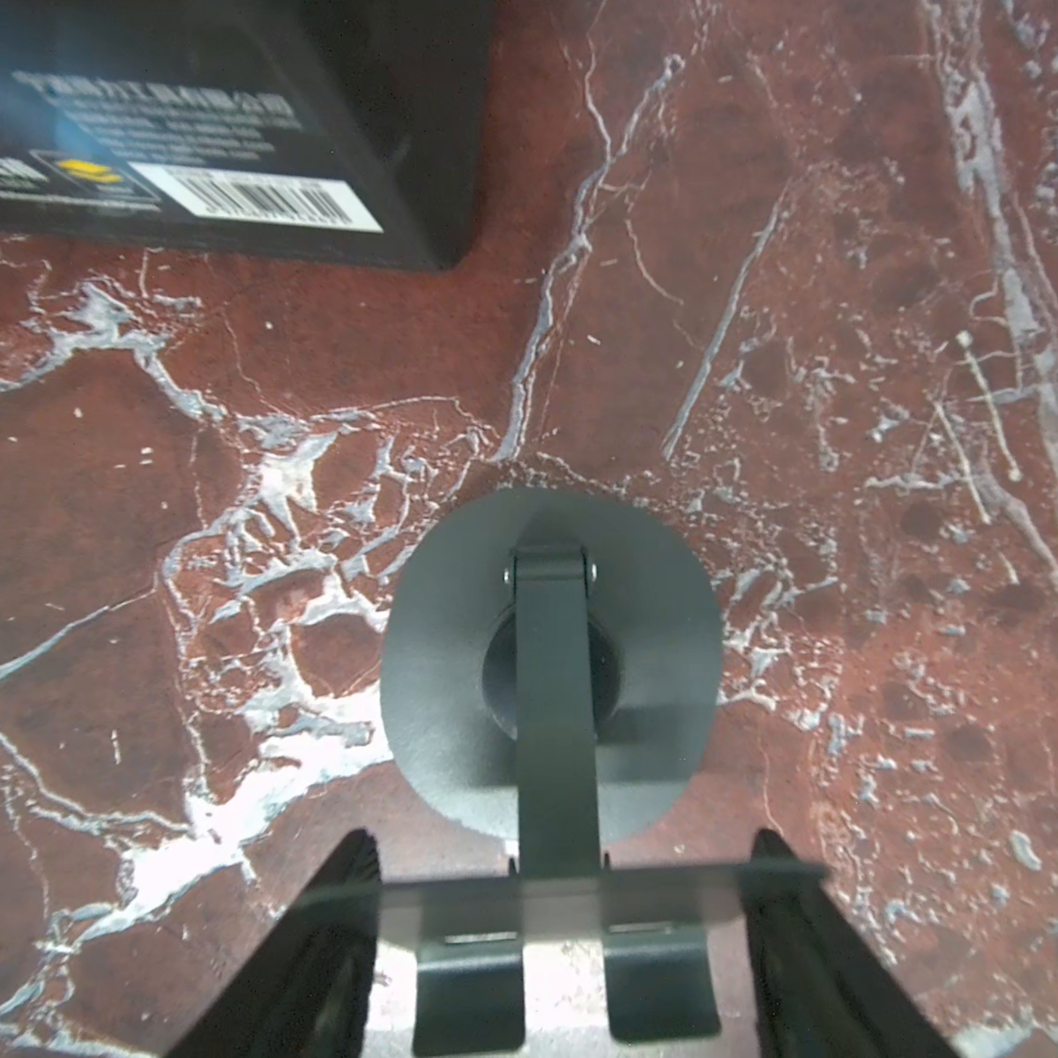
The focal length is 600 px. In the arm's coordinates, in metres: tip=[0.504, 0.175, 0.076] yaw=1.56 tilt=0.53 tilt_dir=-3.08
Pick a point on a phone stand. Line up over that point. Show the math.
Phone stand: at (458, 695)
Going straight down, the gripper lands at: (564, 821)
Gap right in the image: about -0.028 m
Gap up in the image: about 0.014 m
Image right, in the arm's axes = (cos(yaw), sin(yaw)) = (cos(1.56), sin(1.56)) = (0.011, 1.000)
Image up, in the arm's axes = (-sin(yaw), cos(yaw)) = (-1.000, 0.011)
Move = gap right * image right + gap up * image up = -0.028 * (0.011, 1.000) + 0.014 * (-1.000, 0.011) = (-0.014, -0.028) m
Goal = tip + move = (0.504, 0.175) + (-0.014, -0.028) = (0.490, 0.147) m
Length of the move = sqrt((-0.014)^2 + (-0.028)^2) = 0.031 m
Lined up before the move (within 0.02 m)? 0.031 >= 0.02, so no
